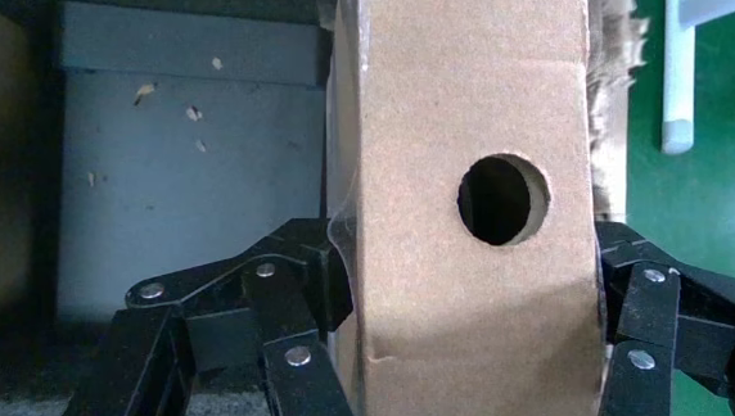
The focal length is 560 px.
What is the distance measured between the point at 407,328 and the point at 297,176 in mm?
284

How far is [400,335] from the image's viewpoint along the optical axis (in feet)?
0.37

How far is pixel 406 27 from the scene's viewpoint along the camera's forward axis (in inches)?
4.45

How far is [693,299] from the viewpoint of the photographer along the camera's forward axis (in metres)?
0.11

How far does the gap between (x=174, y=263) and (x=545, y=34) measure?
324 millimetres

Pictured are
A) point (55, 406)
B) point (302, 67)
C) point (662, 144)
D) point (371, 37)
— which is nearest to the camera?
point (371, 37)

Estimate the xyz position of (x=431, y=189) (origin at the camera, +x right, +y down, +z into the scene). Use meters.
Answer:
(0.013, -0.004, 0.113)

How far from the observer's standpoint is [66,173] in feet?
1.21

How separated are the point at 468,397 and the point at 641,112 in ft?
3.83

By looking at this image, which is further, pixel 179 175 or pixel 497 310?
pixel 179 175

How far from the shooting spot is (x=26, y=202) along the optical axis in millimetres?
363

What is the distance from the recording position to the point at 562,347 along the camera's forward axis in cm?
11.6

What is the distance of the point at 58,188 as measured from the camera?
37.0 centimetres

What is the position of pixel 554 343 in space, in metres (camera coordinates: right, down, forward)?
(0.039, 0.028, 0.116)

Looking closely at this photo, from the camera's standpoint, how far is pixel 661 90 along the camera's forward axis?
111.0cm

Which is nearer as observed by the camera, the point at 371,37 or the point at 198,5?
the point at 371,37

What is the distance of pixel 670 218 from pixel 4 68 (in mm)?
1185

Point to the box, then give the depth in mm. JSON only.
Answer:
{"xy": [464, 59], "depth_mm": 114}
